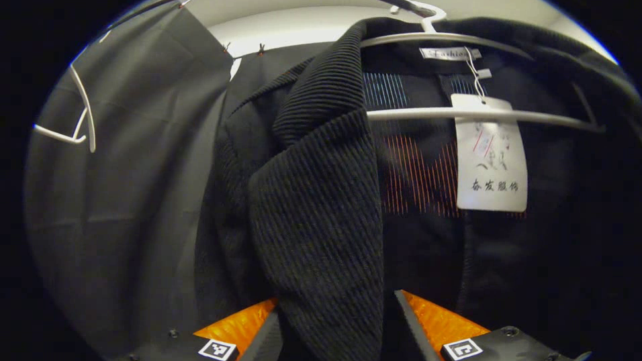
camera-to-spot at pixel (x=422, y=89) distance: 13.4 cm
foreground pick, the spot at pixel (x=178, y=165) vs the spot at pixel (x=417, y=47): the spot at pixel (x=417, y=47)
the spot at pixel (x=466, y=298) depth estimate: 9.2 cm
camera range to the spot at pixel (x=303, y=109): 11.3 cm
